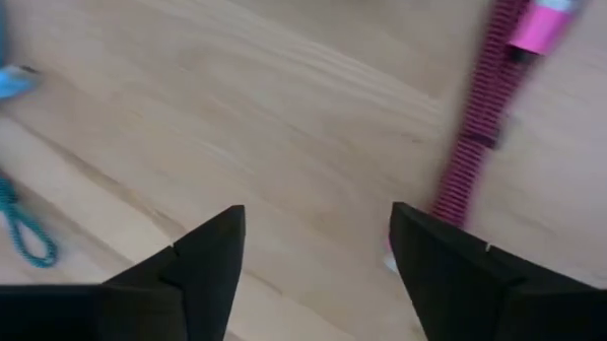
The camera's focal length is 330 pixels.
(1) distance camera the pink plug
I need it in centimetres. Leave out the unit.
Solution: 13.2
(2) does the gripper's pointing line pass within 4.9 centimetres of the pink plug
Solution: nope
